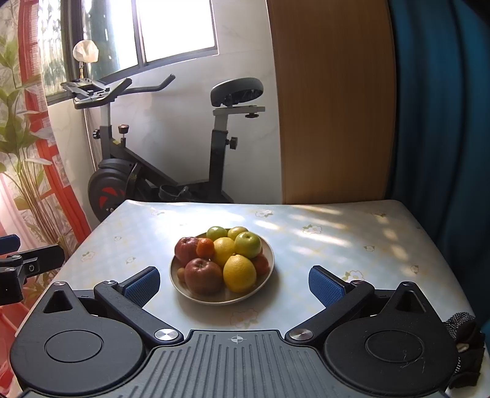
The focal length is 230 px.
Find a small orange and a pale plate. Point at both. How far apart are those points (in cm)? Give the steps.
Small orange: pixel (204, 247), depth ≈ 40.4 cm
Pale plate: pixel (269, 254), depth ≈ 44.0 cm
Offset across the image ≈ 12.3 cm
Depth offset = 44.0 − 40.4 = 3.6 cm
Total distance = √(offset across the image² + depth offset²) = √(12.3² + 3.6²) = 12.8 cm
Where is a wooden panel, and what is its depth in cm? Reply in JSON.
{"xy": [331, 100], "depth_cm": 48.3}
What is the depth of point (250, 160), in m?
1.257
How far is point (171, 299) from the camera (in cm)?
39.6
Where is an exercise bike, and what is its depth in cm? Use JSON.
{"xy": [158, 173], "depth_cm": 106.5}
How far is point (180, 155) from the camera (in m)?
1.306
